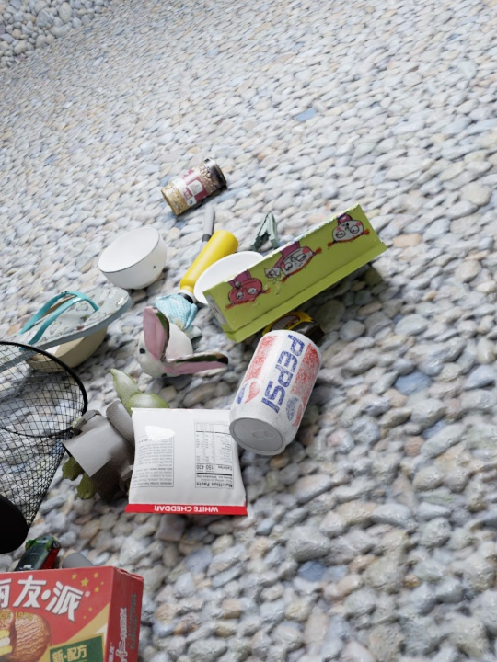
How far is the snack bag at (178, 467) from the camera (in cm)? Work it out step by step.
Edge pixels: (128, 493), (245, 493)
Physical size ≈ 13.3 cm
Apparent size = 245 − 128 = 117 px
Focal length ≈ 840 px
Depth = focal length × physical size / apparent size = 840 × 13.3 / 117 = 95.5 cm
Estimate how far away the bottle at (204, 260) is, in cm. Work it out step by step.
Edge pixels: (233, 234), (180, 289)
Physical size ≈ 11.5 cm
Apparent size = √((233 − 180)² + (289 − 234)²) = 76 px
Depth = focal length × physical size / apparent size = 840 × 11.5 / 76 = 127.1 cm
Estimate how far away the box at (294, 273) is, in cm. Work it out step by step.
Edge pixels: (217, 319), (374, 228)
Physical size ≈ 23.3 cm
Apparent size = √((374 − 217)² + (319 − 228)²) = 181 px
Depth = focal length × physical size / apparent size = 840 × 23.3 / 181 = 108.1 cm
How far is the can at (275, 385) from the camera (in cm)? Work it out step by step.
Edge pixels: (296, 332), (251, 451)
Physical size ≈ 14.7 cm
Apparent size = √((296 − 251)² + (451 − 332)²) = 127 px
Depth = focal length × physical size / apparent size = 840 × 14.7 / 127 = 97.2 cm
